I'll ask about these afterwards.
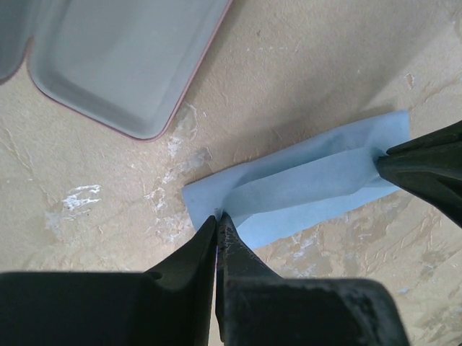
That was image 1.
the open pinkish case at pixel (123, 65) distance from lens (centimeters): 14.3
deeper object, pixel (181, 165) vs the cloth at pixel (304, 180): pixel (181, 165)
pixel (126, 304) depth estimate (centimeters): 3.1
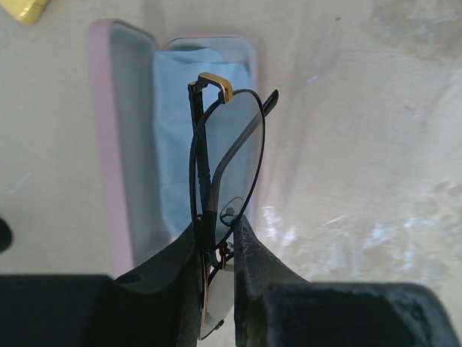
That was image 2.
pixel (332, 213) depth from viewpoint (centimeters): 24.0
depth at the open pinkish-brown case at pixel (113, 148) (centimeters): 16.0
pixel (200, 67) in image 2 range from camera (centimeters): 21.5
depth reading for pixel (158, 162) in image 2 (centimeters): 22.1
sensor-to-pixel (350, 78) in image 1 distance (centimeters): 16.0
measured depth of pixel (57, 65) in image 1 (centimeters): 13.8
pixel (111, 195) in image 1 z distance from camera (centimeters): 17.0
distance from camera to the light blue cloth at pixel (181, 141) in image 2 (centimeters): 22.1
